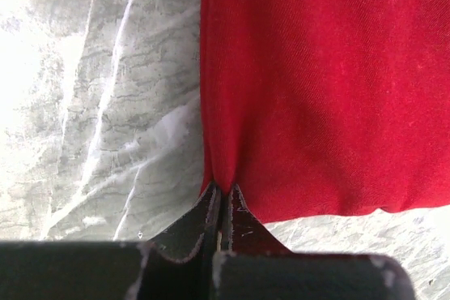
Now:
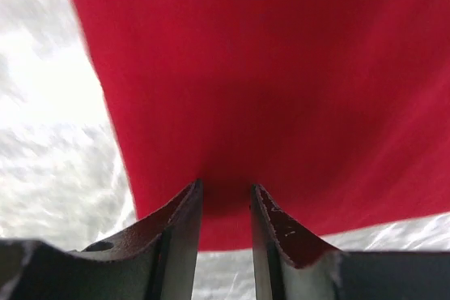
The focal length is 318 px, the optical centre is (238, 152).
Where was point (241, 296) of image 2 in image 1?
hidden
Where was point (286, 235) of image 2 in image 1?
on the gripper
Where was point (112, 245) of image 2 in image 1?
on the gripper
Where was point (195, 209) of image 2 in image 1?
on the gripper
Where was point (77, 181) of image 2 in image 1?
out of view
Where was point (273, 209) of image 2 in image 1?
on the gripper
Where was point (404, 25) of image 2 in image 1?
out of view
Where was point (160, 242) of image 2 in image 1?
on the gripper
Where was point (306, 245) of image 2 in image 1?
on the gripper
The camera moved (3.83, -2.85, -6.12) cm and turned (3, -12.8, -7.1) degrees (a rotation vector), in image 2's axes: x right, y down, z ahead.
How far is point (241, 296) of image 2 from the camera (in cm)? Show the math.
Same point in image 1: hidden, so can't triangulate
Depth ≈ 25.1 cm
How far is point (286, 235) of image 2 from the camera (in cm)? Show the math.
Same point in image 1: it moves with the camera, so can't triangulate
Depth ≈ 8.5 cm
